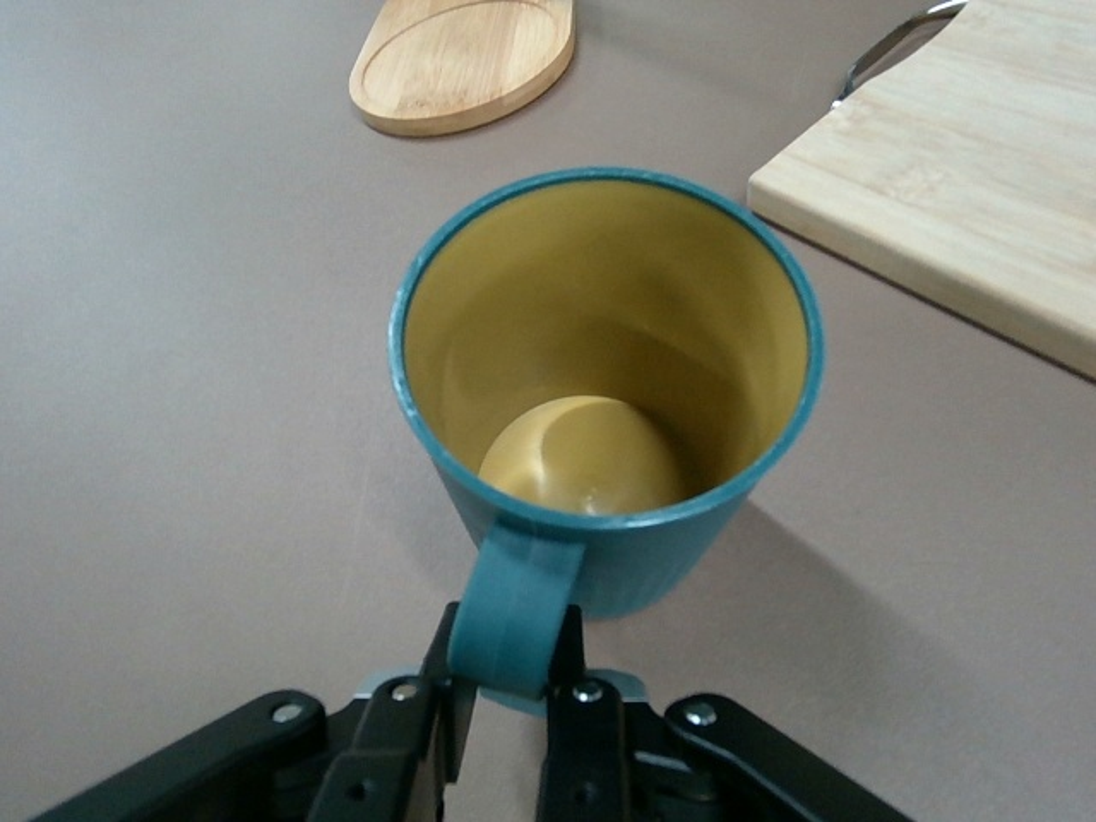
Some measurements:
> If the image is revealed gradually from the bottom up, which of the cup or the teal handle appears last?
the cup
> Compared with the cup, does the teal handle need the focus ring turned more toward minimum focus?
yes
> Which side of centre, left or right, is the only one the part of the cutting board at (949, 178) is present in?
right
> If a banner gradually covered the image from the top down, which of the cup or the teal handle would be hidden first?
the cup
